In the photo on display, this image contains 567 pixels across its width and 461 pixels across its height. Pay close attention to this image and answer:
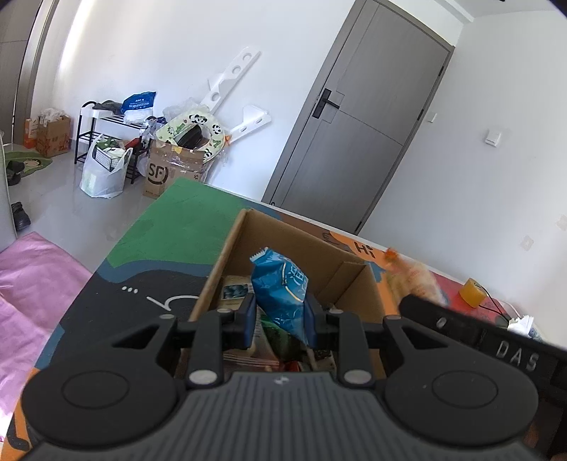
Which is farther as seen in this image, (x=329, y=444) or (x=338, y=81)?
(x=338, y=81)

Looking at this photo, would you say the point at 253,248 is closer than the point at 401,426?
No

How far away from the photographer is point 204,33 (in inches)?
52.85

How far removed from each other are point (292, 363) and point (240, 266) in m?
0.126

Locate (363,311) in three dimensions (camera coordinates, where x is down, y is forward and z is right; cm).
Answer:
(7.3, 24.6, 8.2)

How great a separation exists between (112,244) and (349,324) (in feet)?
4.726

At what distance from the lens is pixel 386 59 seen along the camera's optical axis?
146.1 cm

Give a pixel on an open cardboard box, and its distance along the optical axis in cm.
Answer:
(227, 248), 20.8 cm

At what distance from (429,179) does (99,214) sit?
81.35 inches

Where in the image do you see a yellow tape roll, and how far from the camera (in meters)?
[471, 292], 0.578 meters

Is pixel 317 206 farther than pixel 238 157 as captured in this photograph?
Yes

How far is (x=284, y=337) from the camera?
0.232 m

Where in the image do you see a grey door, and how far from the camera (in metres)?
(372,117), 1.699 metres

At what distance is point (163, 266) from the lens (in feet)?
0.980

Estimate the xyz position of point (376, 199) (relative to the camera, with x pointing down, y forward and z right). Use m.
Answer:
(-0.315, 2.023, 0.765)

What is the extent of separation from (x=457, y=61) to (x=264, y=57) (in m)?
1.444

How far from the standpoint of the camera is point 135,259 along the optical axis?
11.24 inches

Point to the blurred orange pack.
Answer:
(415, 273)

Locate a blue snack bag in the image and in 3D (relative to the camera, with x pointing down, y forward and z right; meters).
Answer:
[282, 285], at (0.025, 0.141, 0.000)

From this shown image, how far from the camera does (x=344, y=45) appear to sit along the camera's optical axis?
1.422 m

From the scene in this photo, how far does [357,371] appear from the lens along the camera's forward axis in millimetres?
63

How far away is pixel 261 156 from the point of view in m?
1.838
